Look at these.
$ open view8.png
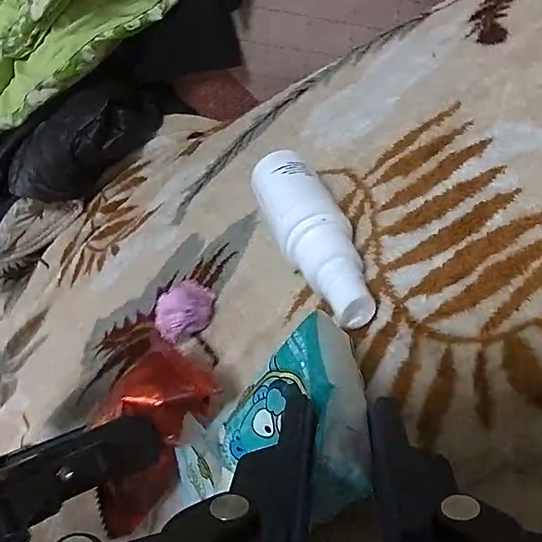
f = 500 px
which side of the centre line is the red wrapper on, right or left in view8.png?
left
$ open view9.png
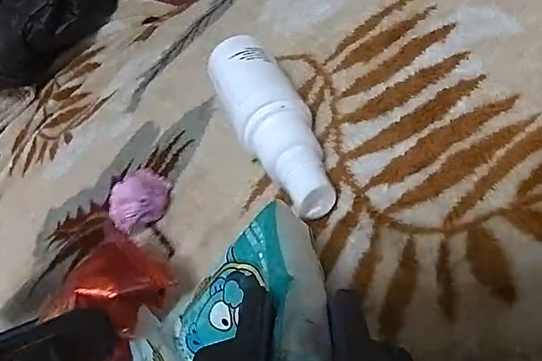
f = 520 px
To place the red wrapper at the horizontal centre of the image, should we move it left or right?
right
